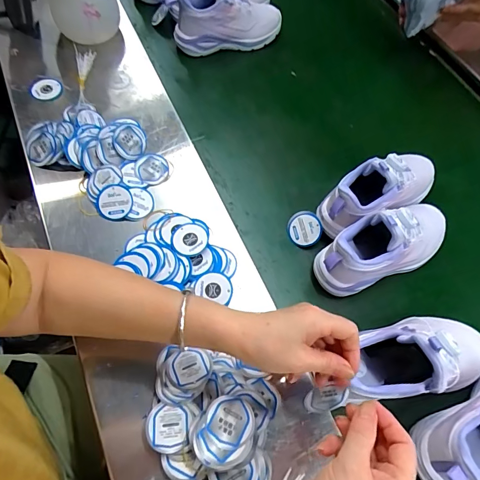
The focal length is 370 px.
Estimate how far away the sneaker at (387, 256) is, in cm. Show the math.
Opposite edges: (313, 274), (445, 220)
Real size parallel to the image plane ≈ 19.0 cm
Apparent size = sqrt((445 - 313)^2 + (274 - 220)^2) = 143 px
Distance = focal length * real size / apparent size = 370 * 19.0 / 143 = 49.2 cm
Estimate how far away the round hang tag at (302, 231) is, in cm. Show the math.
Opposite edges: (304, 210), (304, 248)
Real size parallel to the image plane ≈ 5.5 cm
Apparent size = 248 - 210 = 38 px
Distance = focal length * real size / apparent size = 370 * 5.5 / 38 = 53.6 cm
